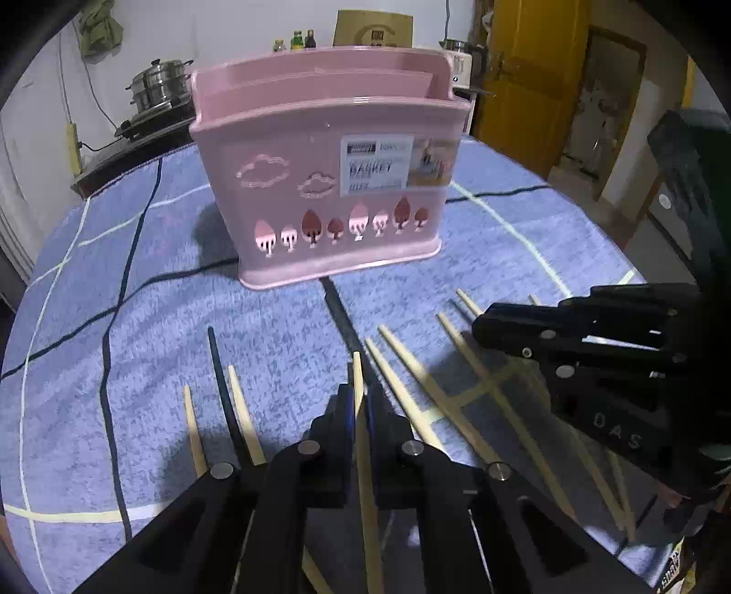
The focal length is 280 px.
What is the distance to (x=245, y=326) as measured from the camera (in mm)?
154

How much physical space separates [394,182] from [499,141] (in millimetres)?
1545

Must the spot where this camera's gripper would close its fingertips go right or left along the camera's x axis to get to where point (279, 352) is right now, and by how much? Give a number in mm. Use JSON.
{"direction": "left", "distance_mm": 44}

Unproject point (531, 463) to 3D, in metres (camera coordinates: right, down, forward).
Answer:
(0.087, 0.074, 0.112)

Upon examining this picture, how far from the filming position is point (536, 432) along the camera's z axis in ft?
0.397

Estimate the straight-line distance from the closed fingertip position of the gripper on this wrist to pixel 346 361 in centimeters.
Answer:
2.1

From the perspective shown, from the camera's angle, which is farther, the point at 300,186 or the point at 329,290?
the point at 329,290

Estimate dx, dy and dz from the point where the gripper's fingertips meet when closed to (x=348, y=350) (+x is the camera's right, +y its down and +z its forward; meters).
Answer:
(-0.007, -0.018, 0.018)

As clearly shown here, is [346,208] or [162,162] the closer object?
[346,208]

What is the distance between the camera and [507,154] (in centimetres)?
126.0

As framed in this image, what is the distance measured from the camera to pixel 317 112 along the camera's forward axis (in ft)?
0.319

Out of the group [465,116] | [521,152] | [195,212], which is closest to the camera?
[465,116]

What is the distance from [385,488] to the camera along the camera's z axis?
66 millimetres

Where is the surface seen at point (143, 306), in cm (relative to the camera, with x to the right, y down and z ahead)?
(-15.6, -0.9, 15.5)

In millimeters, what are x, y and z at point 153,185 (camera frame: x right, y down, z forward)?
(-288, -185, 274)

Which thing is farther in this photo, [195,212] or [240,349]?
[195,212]

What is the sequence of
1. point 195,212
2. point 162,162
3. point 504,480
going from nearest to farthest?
point 504,480 < point 195,212 < point 162,162

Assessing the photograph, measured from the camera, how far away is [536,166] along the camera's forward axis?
1.398 m

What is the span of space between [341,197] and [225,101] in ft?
0.303

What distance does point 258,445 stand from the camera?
117 mm

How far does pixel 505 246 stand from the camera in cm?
20.1

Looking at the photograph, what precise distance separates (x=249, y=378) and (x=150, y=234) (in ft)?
0.668

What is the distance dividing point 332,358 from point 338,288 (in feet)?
0.155

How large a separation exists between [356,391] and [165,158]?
457mm

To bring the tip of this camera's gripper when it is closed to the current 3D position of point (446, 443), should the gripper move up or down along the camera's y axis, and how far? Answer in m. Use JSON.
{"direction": "down", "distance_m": 0.024}

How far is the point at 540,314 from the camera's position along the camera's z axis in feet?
0.394

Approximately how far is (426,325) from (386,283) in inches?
1.45
